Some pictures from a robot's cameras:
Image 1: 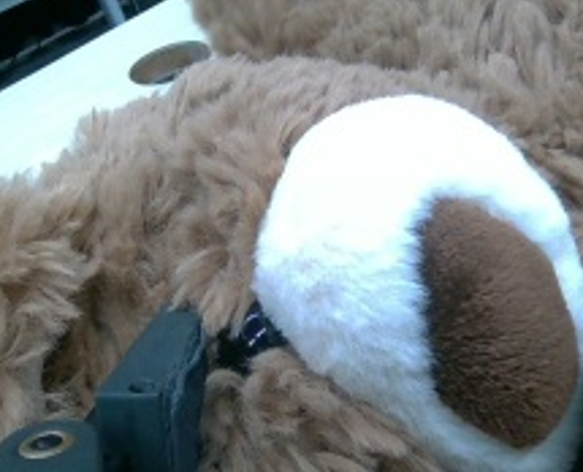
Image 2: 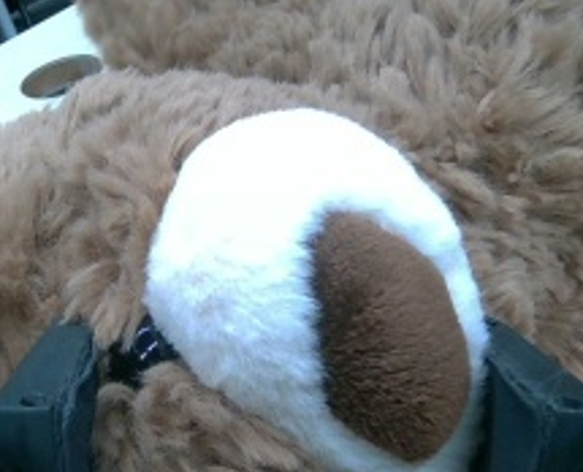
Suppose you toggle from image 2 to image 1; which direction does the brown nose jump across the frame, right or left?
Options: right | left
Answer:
right
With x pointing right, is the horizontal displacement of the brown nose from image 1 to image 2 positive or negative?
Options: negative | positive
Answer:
negative
